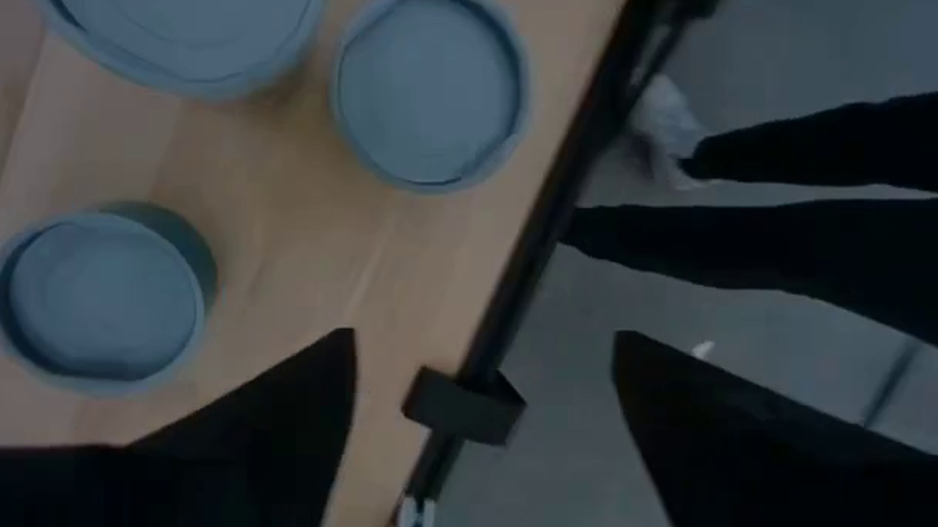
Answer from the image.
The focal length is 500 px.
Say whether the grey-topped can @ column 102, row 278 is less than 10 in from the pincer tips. Yes.
